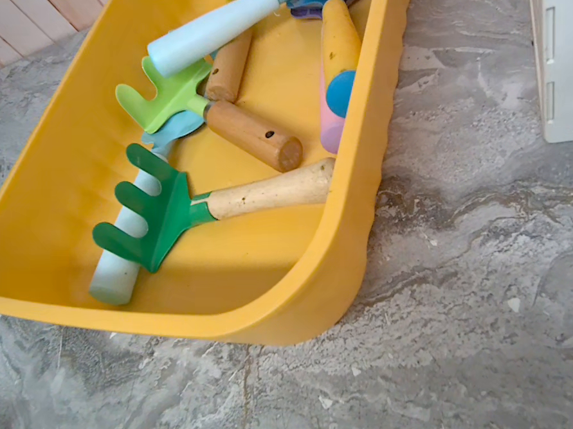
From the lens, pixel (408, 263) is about 21.5 cm away.
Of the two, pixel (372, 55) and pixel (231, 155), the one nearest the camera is pixel (372, 55).
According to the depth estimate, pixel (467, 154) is 22.6 cm from the camera.
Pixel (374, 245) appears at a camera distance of 23.0 cm.
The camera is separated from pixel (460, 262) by 20.0 cm.
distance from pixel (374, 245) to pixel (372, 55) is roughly 9.2 cm
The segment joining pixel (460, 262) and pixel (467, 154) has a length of 6.0 cm.
